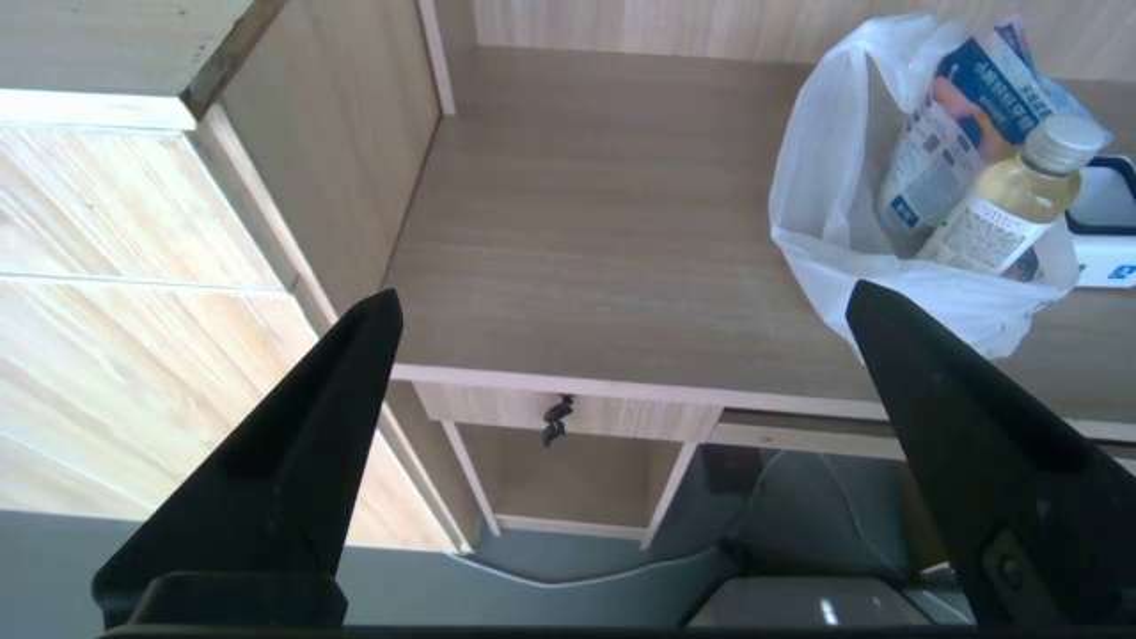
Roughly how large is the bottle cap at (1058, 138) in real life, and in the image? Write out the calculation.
True size ~ 3.9 cm
Edge pixels: (1042, 122), (1085, 165)
Apparent size = sqrt((1085 - 1042)**2 + (165 - 122)**2) = 61 px
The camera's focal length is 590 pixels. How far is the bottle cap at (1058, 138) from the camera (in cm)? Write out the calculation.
Distance = focal length * true size / apparent size = 590 * 3.9 / 61 = 37.7 cm
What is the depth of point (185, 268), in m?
0.371
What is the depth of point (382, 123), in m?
0.499
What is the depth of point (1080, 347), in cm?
50.5
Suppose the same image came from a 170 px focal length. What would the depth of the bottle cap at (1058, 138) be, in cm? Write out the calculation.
Distance = focal length * true size / apparent size = 170 * 3.9 / 61 = 10.9 cm
